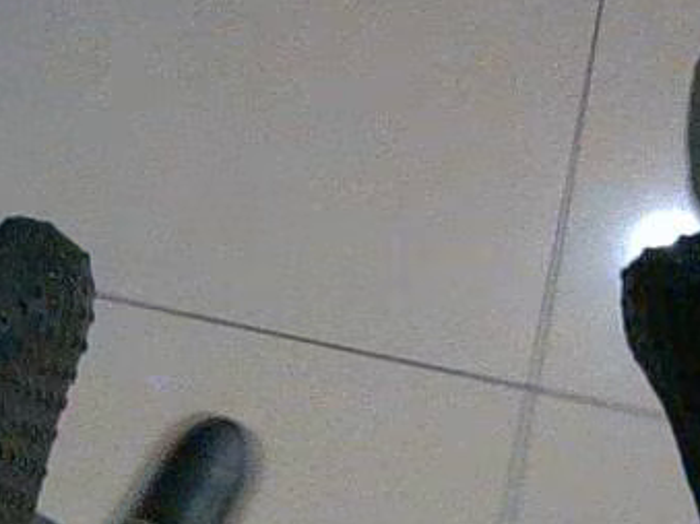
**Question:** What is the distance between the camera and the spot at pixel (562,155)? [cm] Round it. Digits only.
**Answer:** 66

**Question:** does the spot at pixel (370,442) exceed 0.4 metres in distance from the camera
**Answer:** Yes.

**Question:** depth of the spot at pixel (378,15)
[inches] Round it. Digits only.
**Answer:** 25

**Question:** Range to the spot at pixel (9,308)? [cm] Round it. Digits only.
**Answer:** 8

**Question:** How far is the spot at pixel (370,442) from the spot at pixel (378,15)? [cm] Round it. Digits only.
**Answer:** 33

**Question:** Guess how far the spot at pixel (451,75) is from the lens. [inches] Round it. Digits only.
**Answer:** 26

